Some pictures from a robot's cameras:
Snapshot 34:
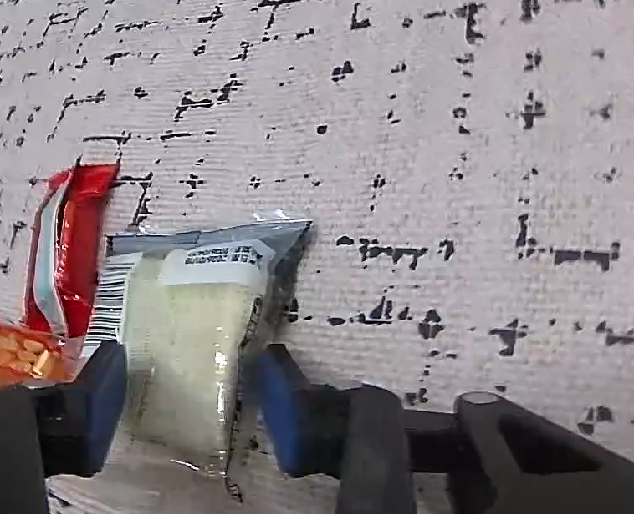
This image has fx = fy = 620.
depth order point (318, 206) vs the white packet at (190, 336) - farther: Point (318, 206).
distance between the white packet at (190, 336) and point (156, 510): 44 mm.
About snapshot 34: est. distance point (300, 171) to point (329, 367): 60 mm.
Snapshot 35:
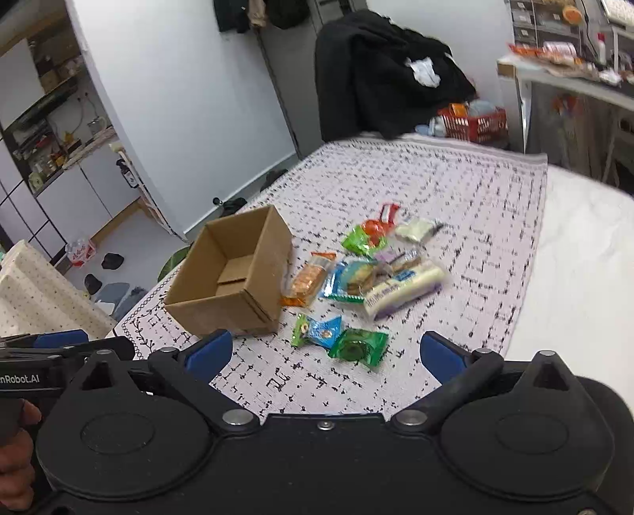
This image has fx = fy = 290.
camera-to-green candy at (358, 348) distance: 317 mm.
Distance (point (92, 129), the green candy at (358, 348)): 2969 mm.
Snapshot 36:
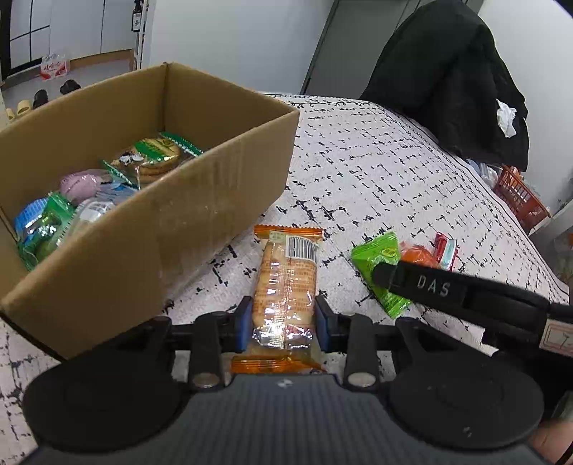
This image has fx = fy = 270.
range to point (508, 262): 278 mm.
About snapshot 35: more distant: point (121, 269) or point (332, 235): Point (121, 269).
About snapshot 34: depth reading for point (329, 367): 150 mm.
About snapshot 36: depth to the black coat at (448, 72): 365 mm.
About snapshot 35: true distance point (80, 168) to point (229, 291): 2316 mm.
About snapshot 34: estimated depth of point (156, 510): 135 mm.
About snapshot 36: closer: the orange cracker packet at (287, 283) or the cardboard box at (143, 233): The cardboard box.
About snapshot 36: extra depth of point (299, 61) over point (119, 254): 1145 mm.
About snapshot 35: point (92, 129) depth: 1867 mm.
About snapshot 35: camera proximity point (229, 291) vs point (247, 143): Point (229, 291).
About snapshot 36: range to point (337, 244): 220 mm.
